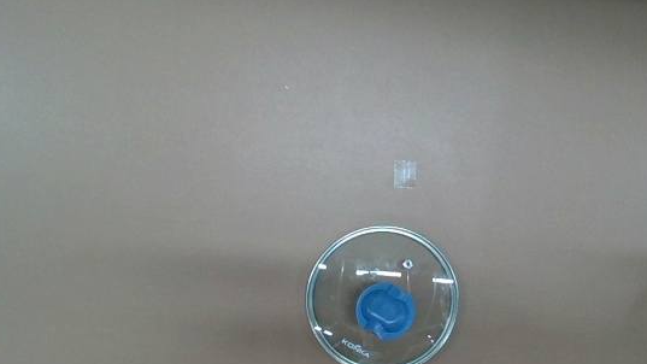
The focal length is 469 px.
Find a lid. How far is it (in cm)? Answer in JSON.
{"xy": [383, 314], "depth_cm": 47.7}
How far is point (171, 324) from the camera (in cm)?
53.5
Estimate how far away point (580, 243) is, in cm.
52.6
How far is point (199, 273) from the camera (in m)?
0.529
